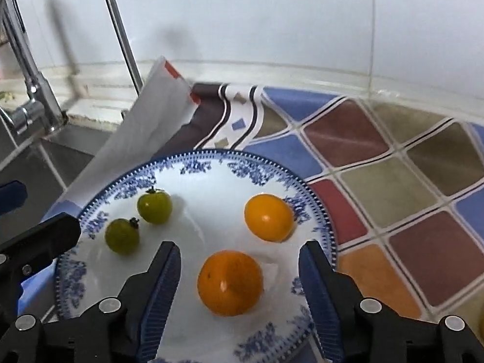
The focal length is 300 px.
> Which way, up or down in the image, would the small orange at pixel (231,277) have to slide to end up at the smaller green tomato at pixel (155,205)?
Up
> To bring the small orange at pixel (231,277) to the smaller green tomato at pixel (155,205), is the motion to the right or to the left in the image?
Left
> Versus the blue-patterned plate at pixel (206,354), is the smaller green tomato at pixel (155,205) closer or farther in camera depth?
Farther
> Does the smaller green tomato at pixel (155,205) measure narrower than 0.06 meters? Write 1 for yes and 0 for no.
1
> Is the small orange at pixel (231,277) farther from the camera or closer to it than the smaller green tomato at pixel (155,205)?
Closer
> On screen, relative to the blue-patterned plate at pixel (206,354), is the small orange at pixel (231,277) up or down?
Up
